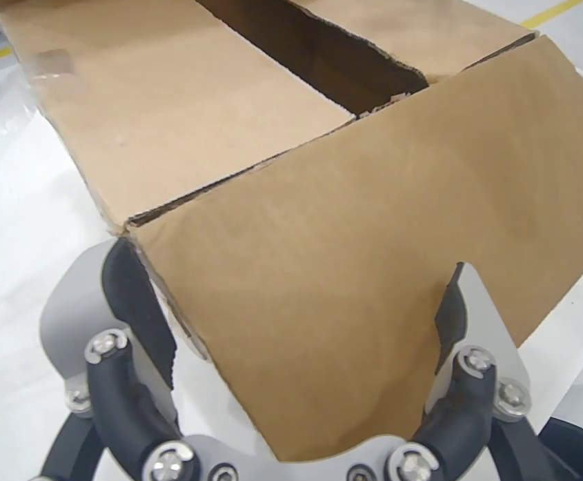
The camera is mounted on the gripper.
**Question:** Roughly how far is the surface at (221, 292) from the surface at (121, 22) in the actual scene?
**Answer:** 7.8 in

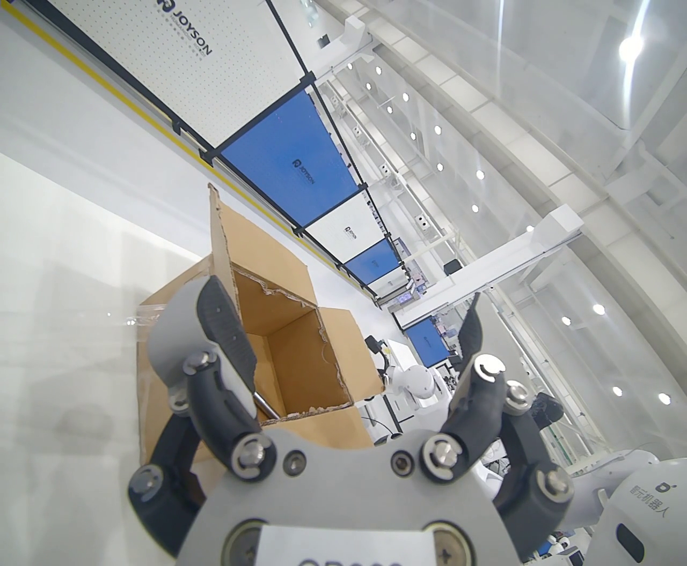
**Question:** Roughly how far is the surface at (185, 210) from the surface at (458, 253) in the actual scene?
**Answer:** 265.5 in

